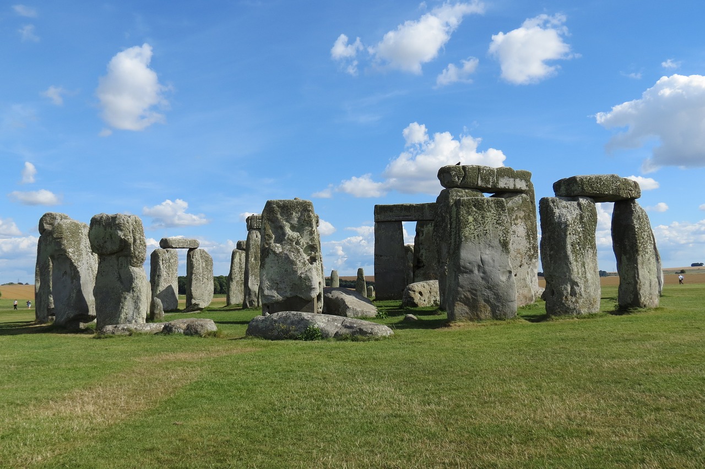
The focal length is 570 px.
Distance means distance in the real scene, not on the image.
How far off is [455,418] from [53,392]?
15.7 feet

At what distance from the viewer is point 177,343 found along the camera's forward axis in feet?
35.3

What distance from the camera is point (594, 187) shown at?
13.4 m

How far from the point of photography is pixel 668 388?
6043 millimetres

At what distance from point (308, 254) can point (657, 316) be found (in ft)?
27.1

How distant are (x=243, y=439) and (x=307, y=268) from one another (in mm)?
9798

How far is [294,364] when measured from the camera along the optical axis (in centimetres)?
816

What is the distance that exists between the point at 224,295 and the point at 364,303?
29815 millimetres

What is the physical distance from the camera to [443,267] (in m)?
16.6

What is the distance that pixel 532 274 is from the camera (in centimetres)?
1841

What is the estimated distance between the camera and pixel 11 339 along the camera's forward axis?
1240cm

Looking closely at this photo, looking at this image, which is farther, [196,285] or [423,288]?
[196,285]

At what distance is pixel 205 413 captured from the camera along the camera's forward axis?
5.83 metres

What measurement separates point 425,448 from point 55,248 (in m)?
13.5

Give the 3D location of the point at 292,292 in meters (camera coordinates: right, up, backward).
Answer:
(-1.54, -1.48, -14.63)

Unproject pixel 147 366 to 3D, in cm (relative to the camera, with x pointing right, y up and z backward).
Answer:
(-302, -195, -847)

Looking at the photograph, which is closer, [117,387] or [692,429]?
[692,429]

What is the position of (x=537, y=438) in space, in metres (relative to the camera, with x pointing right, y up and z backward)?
(1.53, -1.69, -4.74)

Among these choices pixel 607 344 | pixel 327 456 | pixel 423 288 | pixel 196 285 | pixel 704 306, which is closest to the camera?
pixel 327 456

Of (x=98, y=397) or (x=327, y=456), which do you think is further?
(x=98, y=397)

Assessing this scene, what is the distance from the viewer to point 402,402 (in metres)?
5.98

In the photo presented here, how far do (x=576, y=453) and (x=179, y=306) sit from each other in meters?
25.4

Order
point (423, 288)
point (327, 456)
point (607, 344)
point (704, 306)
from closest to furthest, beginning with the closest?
point (327, 456), point (607, 344), point (704, 306), point (423, 288)
